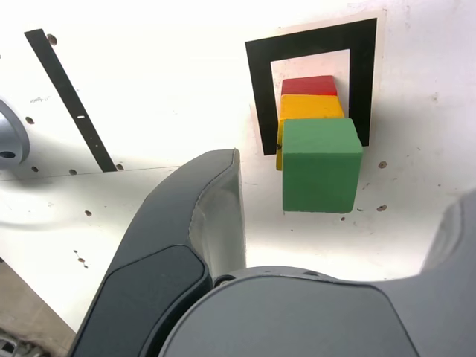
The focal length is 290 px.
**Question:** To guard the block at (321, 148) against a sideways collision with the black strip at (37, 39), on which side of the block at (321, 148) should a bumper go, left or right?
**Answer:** Left.

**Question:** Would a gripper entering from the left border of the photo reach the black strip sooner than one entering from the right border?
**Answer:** Yes.

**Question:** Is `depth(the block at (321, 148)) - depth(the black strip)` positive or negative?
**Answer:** Negative.

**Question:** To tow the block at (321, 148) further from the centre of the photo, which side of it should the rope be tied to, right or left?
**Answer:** Right.

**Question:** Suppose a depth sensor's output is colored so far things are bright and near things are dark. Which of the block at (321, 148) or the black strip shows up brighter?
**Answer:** The black strip.

